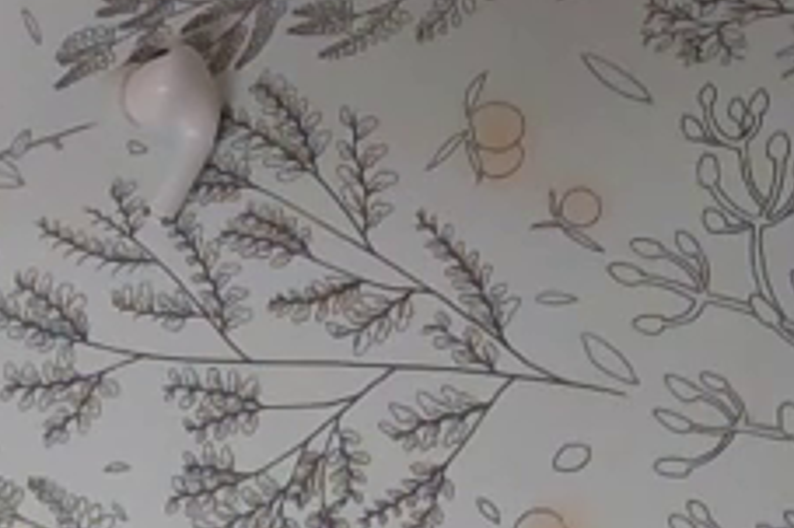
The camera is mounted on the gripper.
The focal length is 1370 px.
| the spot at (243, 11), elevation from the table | 0.0 in |
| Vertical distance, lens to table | 9.2 in |
